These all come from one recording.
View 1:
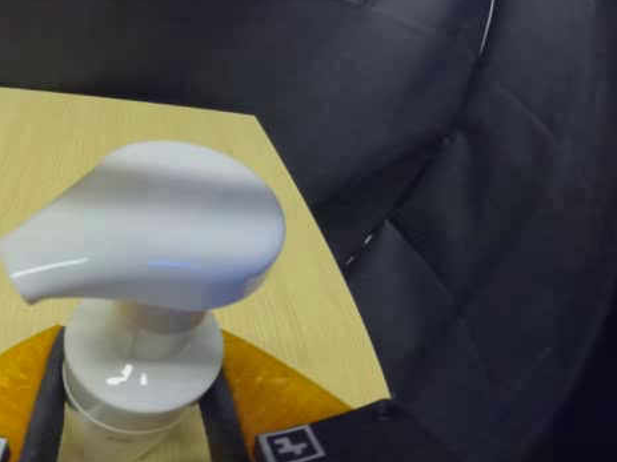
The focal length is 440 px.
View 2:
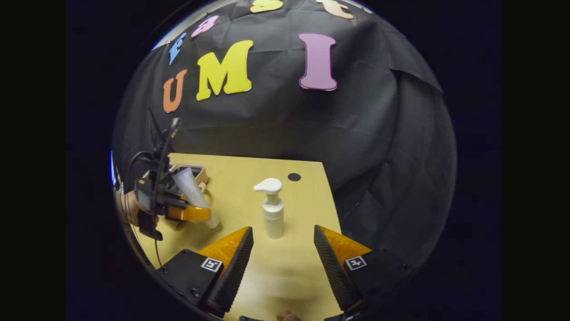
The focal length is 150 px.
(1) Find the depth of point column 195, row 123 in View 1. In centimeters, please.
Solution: 49.5
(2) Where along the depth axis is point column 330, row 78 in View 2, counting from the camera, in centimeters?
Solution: 54.3
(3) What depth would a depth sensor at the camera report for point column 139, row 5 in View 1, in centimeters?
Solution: 45.1
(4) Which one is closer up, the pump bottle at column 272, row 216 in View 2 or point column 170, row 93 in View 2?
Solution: pump bottle at column 272, row 216 in View 2
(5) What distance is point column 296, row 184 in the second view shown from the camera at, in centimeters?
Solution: 57.0
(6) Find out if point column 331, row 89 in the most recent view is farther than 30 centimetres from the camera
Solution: Yes.
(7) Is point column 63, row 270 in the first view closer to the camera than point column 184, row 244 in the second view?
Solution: Yes.
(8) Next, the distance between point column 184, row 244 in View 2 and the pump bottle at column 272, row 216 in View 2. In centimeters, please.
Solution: 29.9
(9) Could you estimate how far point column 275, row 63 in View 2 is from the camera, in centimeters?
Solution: 52.3
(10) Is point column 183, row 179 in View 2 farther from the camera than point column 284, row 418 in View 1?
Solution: Yes.
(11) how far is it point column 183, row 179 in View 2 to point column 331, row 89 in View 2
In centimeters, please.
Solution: 65.5
